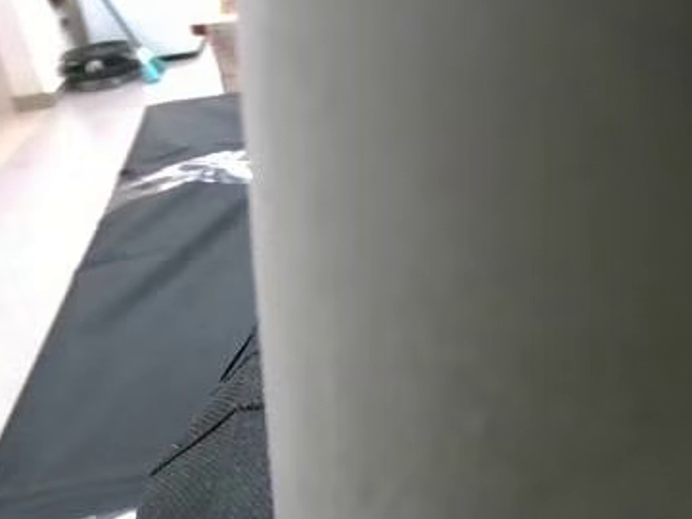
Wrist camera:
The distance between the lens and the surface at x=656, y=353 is 0.05 m.
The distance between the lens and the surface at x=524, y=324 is 0.05 m.
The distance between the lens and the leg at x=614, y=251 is 0.04 m.
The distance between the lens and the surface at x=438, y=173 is 0.05 m.
